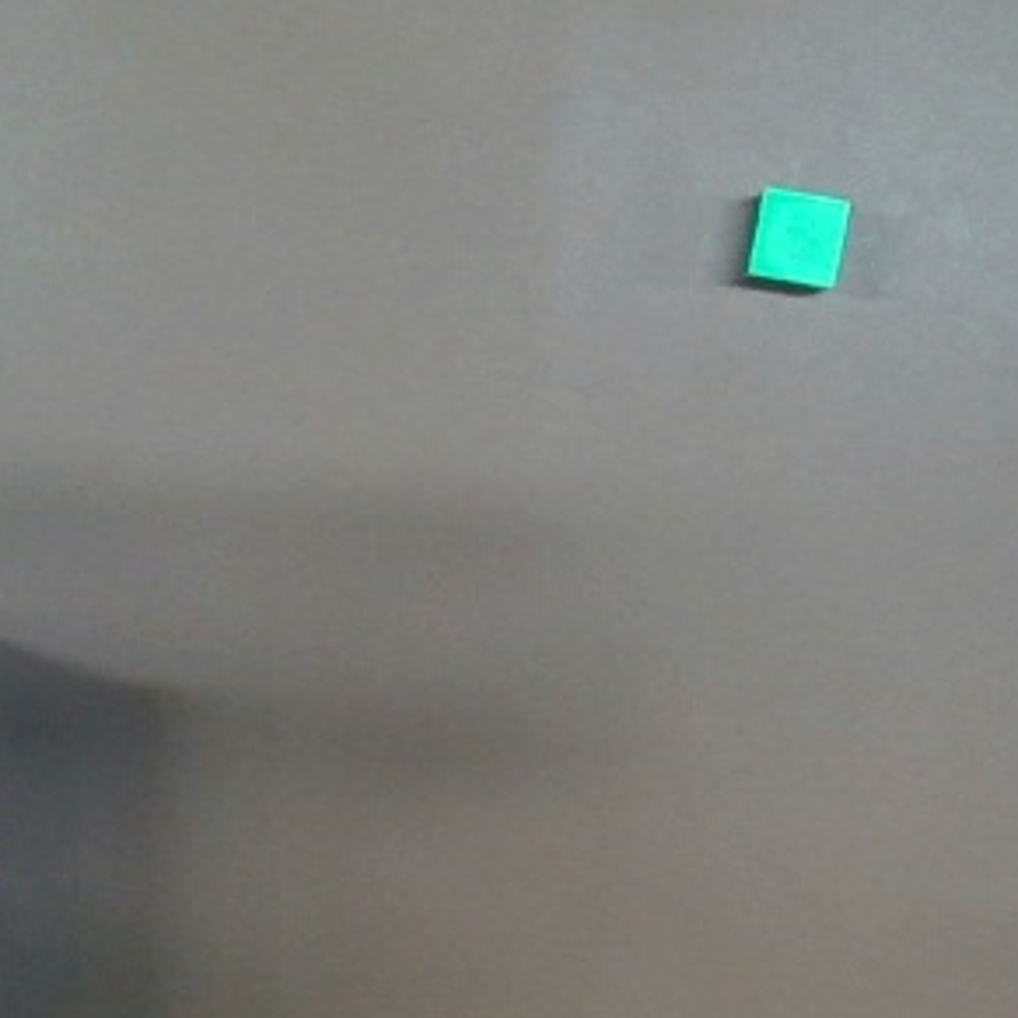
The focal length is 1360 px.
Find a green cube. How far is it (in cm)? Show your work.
Pixel: (795, 250)
Endpoints: (789, 286), (808, 194)
Span in pixels = √((808 − 789)² + (286 − 194)²) = 94 px
Actual span ≈ 3.7 cm
Distance from the camera = focal length × actual span / span in pixels = 1360 × 3.7 / 94 = 53.5 cm
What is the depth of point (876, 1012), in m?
0.644
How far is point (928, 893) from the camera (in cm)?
63.0
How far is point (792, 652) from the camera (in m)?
0.609
